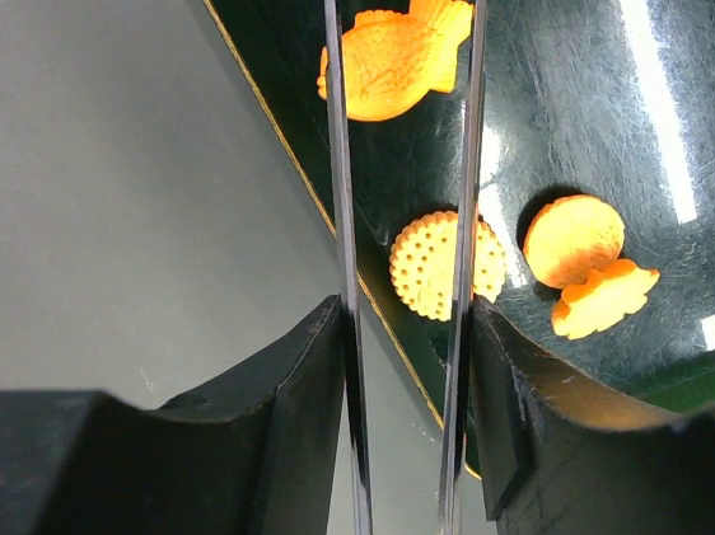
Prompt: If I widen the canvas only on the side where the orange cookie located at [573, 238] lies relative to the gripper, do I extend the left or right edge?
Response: Right.

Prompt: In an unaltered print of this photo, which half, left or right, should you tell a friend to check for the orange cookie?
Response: Right.

